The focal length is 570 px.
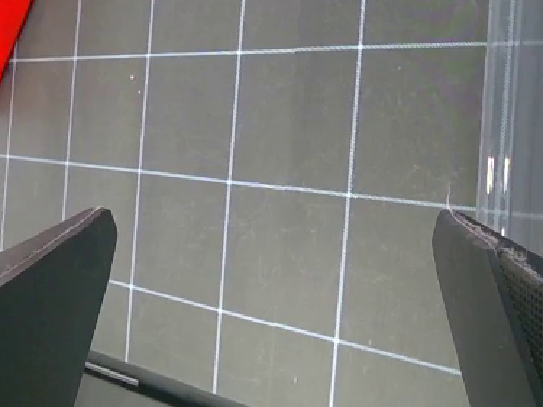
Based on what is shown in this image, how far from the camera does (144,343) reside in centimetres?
53.6

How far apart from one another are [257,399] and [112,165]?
0.829ft

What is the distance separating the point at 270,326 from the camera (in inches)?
18.09

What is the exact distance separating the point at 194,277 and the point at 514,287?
1.358 ft

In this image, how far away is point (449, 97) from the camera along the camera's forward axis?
0.37 m

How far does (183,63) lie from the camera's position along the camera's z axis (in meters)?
0.50

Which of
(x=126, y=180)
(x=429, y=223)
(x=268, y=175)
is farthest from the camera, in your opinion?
(x=126, y=180)

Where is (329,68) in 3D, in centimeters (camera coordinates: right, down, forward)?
(4.4, -10.2, 42.1)

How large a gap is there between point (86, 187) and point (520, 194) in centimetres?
40.5

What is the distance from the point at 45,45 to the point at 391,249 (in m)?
0.43

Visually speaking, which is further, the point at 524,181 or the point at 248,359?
the point at 248,359

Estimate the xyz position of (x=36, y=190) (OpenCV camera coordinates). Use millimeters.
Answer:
(-252, -15, 614)

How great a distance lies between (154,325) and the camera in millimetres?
528

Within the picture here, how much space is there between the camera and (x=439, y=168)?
38.0cm

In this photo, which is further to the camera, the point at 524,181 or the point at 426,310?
the point at 426,310

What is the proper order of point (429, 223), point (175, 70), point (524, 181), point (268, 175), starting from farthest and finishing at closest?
1. point (175, 70)
2. point (268, 175)
3. point (429, 223)
4. point (524, 181)

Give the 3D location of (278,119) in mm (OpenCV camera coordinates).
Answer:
(6, -67, 446)

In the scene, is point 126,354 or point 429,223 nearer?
point 429,223

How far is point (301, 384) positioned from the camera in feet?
1.47

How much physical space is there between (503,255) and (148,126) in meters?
0.45

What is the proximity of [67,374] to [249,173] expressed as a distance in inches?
13.64

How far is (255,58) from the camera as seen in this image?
456mm

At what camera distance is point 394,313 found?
1.323 ft
